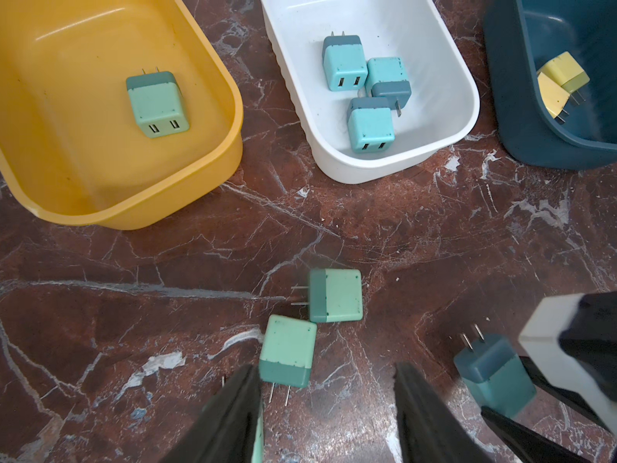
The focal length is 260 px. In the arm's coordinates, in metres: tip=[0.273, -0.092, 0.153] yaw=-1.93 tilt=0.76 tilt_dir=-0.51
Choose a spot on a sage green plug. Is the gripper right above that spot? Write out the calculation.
Sage green plug: at (285, 360)
Going straight down, the gripper lands at: (306, 341)
Offset right in the image ≈ -0.017 m
Offset up in the image ≈ -0.013 m
Image right, in the arm's axes = (cos(yaw), sin(yaw)) = (cos(-1.93), sin(-1.93)) = (-0.352, -0.936)
Image up, in the arm's axes = (-sin(yaw), cos(yaw)) = (0.936, -0.352)
Move = offset right × image right + offset up × image up = -0.017 × (-0.352, -0.936) + (-0.013) × (0.936, -0.352) = (-0.006, 0.020) m
New position = tip + move = (0.273, -0.092) + (-0.006, 0.020) = (0.267, -0.072) m
Length of the move = √((-0.006)² + 0.020²) = 0.021 m
Lined up (within 0.02 m)? 0.021 ≥ 0.02, so no
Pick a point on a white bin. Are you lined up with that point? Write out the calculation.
White bin: at (401, 27)
Going straight down, the gripper lands at: (306, 341)
Offset right in the image ≈ 0.101 m
Offset up in the image ≈ 0.310 m
Image right, in the arm's axes = (cos(yaw), sin(yaw)) = (cos(-1.93), sin(-1.93)) = (-0.352, -0.936)
Image up, in the arm's axes = (-sin(yaw), cos(yaw)) = (0.936, -0.352)
Move = offset right × image right + offset up × image up = 0.101 × (-0.352, -0.936) + 0.310 × (0.936, -0.352) = (0.255, -0.204) m
New position = tip + move = (0.273, -0.092) + (0.255, -0.204) = (0.528, -0.296) m
Length of the move = √(0.255² + (-0.204)²) = 0.327 m
Lined up (within 0.02 m)? 0.327 ≥ 0.02, so no
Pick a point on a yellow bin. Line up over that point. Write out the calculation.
Yellow bin: at (48, 58)
Going straight down, the gripper lands at: (306, 341)
Offset right in the image ≈ -0.257 m
Offset up in the image ≈ 0.246 m
Image right, in the arm's axes = (cos(yaw), sin(yaw)) = (cos(-1.93), sin(-1.93)) = (-0.352, -0.936)
Image up, in the arm's axes = (-sin(yaw), cos(yaw)) = (0.936, -0.352)
Move = offset right × image right + offset up × image up = -0.257 × (-0.352, -0.936) + 0.246 × (0.936, -0.352) = (0.321, 0.154) m
New position = tip + move = (0.273, -0.092) + (0.321, 0.154) = (0.594, 0.062) m
Length of the move = √(0.321² + 0.154²) = 0.356 m
Lined up before the move (within 0.02 m)? 0.356 ≥ 0.02, so no
